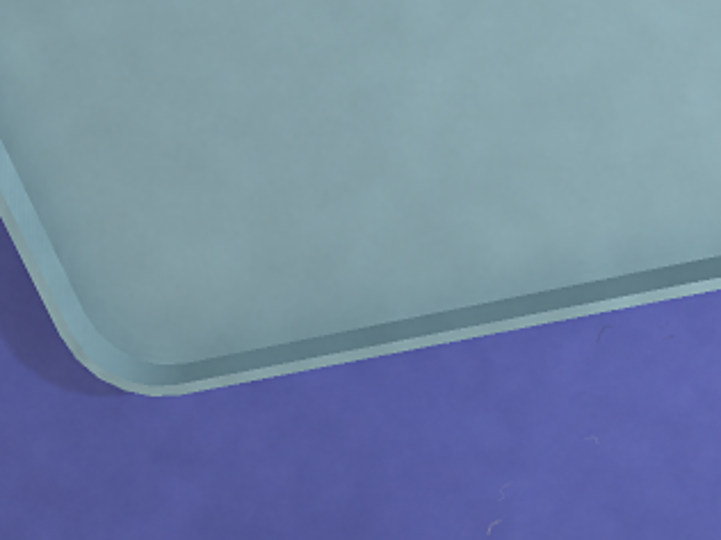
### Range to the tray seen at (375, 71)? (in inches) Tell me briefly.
Close to 14.1 inches.

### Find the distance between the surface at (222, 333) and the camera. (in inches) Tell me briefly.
It's about 16.2 inches away.

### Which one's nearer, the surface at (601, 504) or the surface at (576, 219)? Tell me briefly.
The surface at (576, 219) is closer to the camera.

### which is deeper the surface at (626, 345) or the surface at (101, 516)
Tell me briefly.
The surface at (101, 516), by depth.

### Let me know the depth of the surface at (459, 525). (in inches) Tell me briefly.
Approximately 17.6 inches.

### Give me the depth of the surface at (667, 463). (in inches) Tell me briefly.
16.7 inches from the camera.

